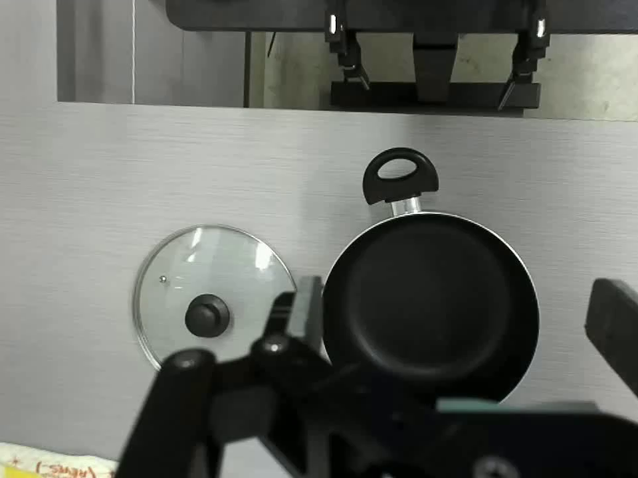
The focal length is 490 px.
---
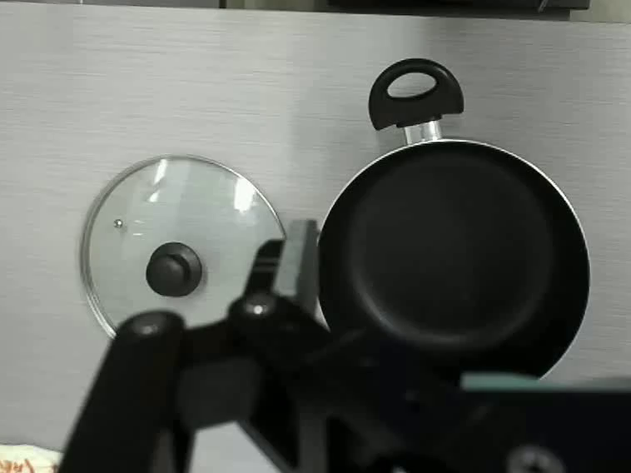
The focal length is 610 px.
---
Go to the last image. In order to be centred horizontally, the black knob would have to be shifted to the right.
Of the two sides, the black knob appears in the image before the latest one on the left.
